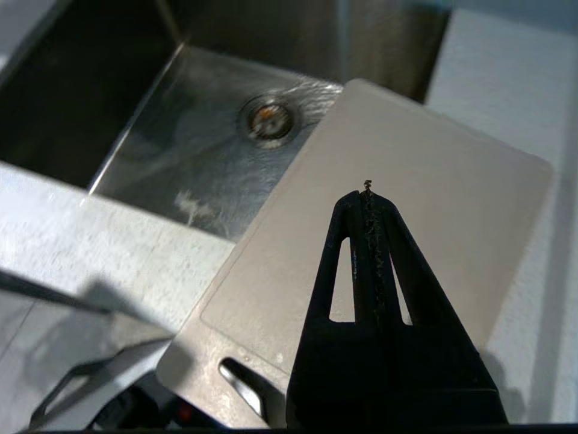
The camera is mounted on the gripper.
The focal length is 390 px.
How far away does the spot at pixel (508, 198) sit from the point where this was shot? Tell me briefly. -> 38.5cm.
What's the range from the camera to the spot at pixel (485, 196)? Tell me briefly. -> About 38.9cm from the camera.
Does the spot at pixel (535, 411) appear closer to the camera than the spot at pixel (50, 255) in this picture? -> Yes
